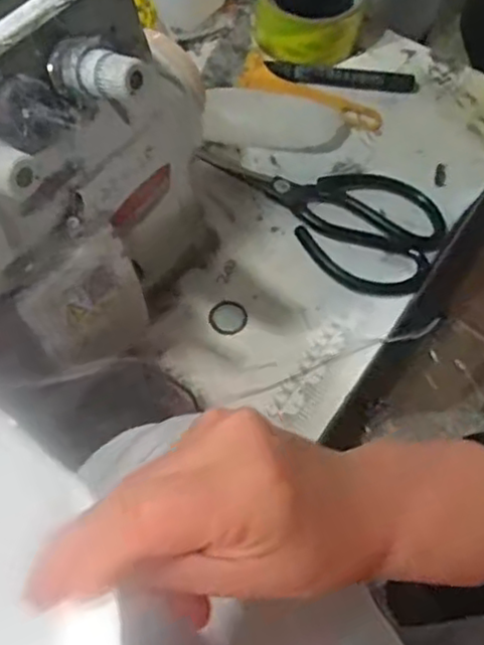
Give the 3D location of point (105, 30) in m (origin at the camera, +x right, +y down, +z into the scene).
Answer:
(-0.065, -0.138, 0.324)

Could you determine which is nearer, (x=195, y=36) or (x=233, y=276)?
(x=233, y=276)

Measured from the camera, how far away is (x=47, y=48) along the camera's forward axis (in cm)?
29.8

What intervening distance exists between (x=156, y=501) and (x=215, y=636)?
6.36 inches

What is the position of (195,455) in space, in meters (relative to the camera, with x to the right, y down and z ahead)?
(-0.016, 0.044, 0.236)

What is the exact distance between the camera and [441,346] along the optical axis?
0.52m

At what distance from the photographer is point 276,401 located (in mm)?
445

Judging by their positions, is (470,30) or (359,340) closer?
(359,340)

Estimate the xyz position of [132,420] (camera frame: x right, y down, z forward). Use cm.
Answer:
(-6.9, 6.1, 43.6)

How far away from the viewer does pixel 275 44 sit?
1.900 ft

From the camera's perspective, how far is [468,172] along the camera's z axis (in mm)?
535

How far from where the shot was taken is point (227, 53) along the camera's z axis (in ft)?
1.82

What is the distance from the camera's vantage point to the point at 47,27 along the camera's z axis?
0.964 feet

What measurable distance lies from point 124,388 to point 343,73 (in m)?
0.32

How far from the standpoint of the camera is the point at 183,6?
0.58 metres

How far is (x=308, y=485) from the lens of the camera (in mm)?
261

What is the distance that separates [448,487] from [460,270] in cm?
27.8

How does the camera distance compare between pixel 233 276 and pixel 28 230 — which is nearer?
pixel 28 230

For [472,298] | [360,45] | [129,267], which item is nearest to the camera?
[129,267]

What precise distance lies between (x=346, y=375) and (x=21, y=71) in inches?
10.64

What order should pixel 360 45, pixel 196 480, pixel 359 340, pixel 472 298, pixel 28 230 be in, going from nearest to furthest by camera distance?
pixel 196 480
pixel 28 230
pixel 359 340
pixel 472 298
pixel 360 45

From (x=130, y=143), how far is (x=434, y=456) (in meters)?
0.22

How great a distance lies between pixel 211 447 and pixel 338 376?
0.23m
